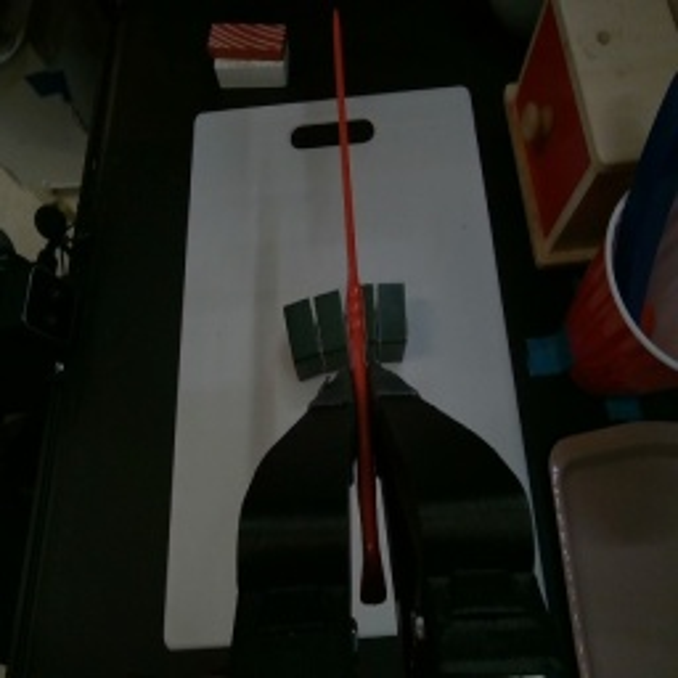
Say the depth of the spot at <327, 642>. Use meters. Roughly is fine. 0.06 m
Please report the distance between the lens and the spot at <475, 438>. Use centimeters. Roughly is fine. 9 cm
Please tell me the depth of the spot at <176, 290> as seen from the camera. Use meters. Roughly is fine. 0.37 m
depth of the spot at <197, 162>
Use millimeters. 401 mm
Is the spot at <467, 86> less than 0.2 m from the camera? No
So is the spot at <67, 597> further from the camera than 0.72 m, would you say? No
